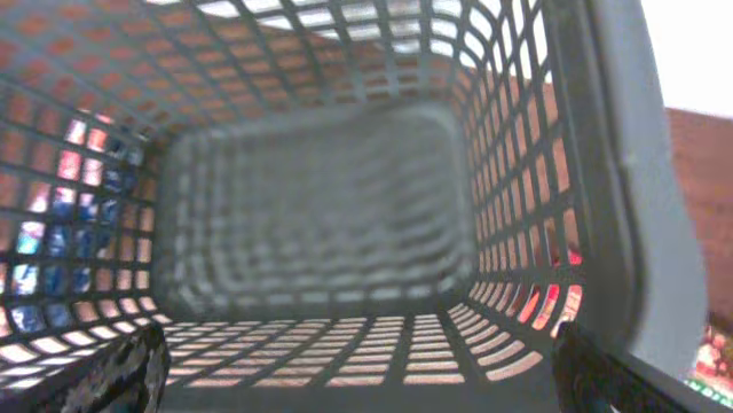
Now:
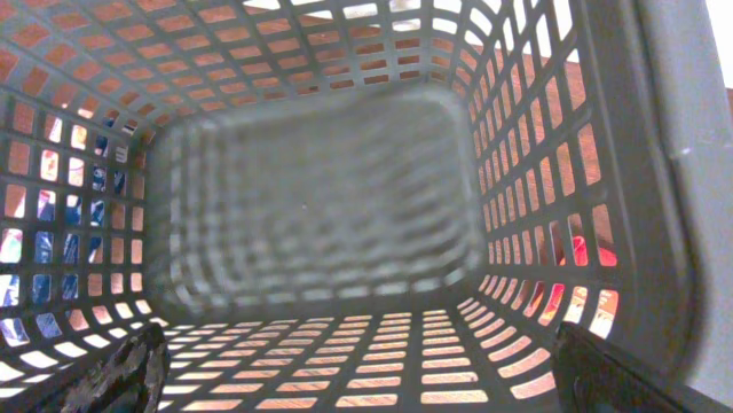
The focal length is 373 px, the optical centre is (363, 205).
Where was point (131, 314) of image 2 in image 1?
[136, 310]
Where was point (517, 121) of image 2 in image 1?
[504, 136]
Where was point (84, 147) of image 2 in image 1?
[101, 149]
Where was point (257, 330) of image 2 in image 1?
[256, 328]
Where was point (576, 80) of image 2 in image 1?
[550, 99]
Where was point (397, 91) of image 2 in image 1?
[398, 107]
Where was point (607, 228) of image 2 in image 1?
[574, 231]
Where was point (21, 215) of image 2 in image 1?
[40, 209]
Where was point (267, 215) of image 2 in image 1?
[270, 220]
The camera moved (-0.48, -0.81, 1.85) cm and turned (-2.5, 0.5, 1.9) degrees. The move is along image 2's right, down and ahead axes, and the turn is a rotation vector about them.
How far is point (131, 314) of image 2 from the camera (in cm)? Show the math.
In image 1: (136, 310)
Lens distortion: small
Corrected for the turn = (136, 310) rotated by (2.5, -0.5, -1.9) degrees = (138, 301)
Parallax in y = 301 - 314 = -13 px
Pixels from centre = 301 - 205 = 96 px
Depth = (focal length * move down - pixels from centre * move ahead) / parallax = (373 * (-0.81) - 96 * 1.85) / (-13) = (-302.13 - 177.6) / (-13) = -479.73 / (-13) = 36.9 cm
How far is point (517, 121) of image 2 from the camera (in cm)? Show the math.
In image 1: (504, 136)
Lens distortion: small
Corrected for the turn = (504, 136) rotated by (2.5, -0.5, -1.9) degrees = (499, 115)
Parallax in x = 499 - 517 = -18 px
Pixels from centre = 499 - 363 = 136 px
Depth = (focal length * move right - pixels from centre * move ahead) / parallax = (373 * (-0.48) - 136 * 1.85) / (-18) = (-179.04 - 251.6) / (-18) = -430.64 / (-18) = 23.9 cm
